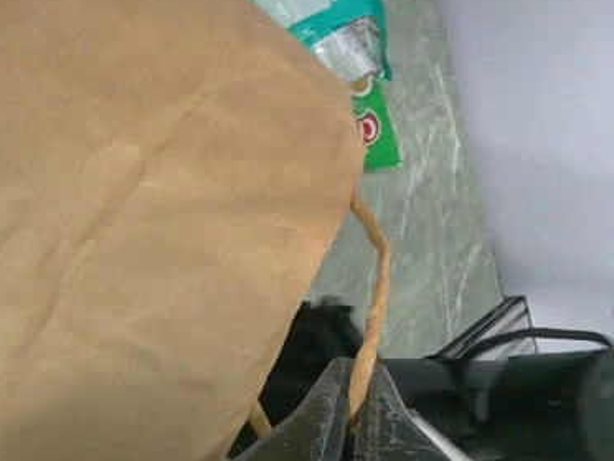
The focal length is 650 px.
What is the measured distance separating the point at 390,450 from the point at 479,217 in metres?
0.750

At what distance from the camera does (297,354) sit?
0.305 m

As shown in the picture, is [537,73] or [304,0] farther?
[537,73]

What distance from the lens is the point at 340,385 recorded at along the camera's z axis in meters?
0.122

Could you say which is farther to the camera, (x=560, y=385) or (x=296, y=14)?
(x=296, y=14)

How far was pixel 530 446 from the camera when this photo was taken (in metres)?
0.279

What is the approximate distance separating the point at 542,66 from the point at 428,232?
10.16 inches

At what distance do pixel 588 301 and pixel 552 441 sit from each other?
605mm

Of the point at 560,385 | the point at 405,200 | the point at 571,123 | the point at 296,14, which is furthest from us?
the point at 571,123

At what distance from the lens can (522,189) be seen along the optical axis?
2.730 ft

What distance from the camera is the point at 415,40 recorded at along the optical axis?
745 mm

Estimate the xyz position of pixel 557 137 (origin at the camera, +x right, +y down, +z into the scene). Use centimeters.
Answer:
(31.1, -11.6, 78.6)

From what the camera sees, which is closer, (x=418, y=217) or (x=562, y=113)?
(x=418, y=217)

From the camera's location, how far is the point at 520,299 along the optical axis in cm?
86.7

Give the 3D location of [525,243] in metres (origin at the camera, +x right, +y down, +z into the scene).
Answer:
(0.296, 0.017, 0.849)

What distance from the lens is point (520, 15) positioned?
78.1cm

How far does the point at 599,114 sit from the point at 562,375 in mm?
569

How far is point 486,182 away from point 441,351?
0.885 feet

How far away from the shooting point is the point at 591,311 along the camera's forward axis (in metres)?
0.811

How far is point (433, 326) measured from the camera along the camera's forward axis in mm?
702

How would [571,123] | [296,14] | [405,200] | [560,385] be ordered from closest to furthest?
[560,385] < [296,14] < [405,200] < [571,123]

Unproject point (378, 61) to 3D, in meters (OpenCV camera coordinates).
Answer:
(0.068, -0.156, 0.616)

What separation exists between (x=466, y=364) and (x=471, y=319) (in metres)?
0.455
